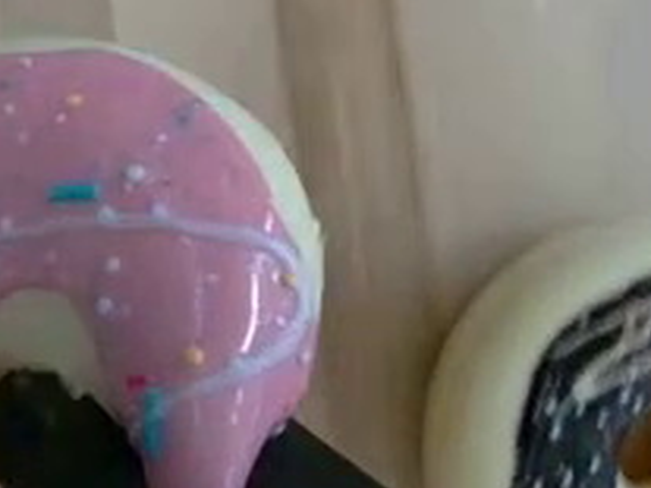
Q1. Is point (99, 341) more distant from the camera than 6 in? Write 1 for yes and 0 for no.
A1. 0

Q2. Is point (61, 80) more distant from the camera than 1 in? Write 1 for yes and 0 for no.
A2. 1

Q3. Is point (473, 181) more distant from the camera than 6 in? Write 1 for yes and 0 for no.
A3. 1

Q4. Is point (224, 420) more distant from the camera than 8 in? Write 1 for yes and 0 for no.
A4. 0

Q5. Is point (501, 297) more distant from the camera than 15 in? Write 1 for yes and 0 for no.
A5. 0

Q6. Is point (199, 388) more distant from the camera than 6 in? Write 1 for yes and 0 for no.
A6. 0

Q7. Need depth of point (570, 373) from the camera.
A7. ~7.3 in

